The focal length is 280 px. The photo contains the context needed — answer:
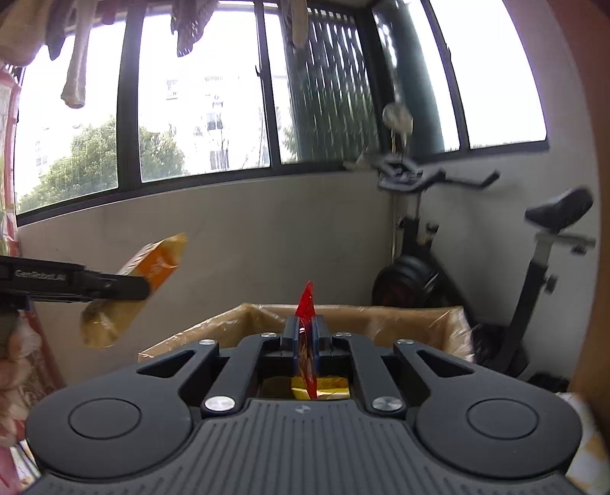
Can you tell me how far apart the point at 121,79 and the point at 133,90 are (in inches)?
4.35

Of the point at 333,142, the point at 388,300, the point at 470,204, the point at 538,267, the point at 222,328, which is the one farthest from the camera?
the point at 333,142

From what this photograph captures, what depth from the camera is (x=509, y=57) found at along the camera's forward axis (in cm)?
81.1

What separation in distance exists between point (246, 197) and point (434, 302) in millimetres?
906

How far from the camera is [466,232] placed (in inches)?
46.01

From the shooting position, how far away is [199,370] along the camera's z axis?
0.238 ft

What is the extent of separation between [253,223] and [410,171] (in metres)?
0.71

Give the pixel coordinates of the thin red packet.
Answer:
[306, 307]

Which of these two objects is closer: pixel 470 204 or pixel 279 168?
pixel 470 204

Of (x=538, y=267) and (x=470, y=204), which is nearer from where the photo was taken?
(x=538, y=267)

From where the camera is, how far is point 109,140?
111.5cm

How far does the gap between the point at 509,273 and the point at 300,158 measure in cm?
120.6

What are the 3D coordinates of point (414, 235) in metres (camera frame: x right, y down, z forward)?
(0.452, -0.074, 1.109)

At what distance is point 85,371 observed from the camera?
97.6 cm

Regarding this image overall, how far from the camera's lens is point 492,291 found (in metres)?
1.06

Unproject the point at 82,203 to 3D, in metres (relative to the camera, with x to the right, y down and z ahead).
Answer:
(-1.043, -0.235, 1.043)

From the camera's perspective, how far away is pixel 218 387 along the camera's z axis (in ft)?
0.21

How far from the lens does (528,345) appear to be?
34.18 inches
